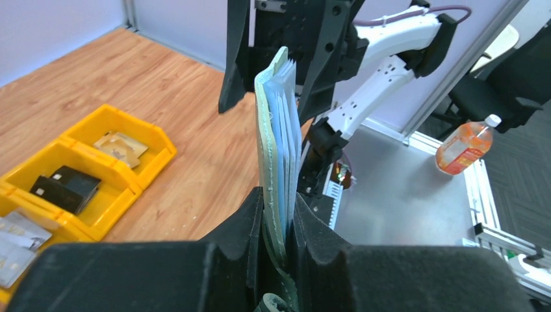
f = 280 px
So how far away from us is the point at (x=524, y=139) in this picture? A rough figure will do. Spell it out.
Answer: Two thousand eight hundred forty-five millimetres.
How far is the point at (x=314, y=152) from me, looking through this camera? A rough figure will do. Spell it out.
Answer: Six hundred seventy-nine millimetres.
I need to know: is the point at (x=319, y=234) over 50 millimetres from the camera?
Answer: Yes.
Is the point at (x=473, y=234) nearer the camera than the point at (x=271, y=246), or is it the reverse?
Answer: The point at (x=271, y=246).
Estimate how far from the lens the point at (x=405, y=234) is. A rough figure will do. Spell it out.
Answer: Six hundred eighty-two millimetres.
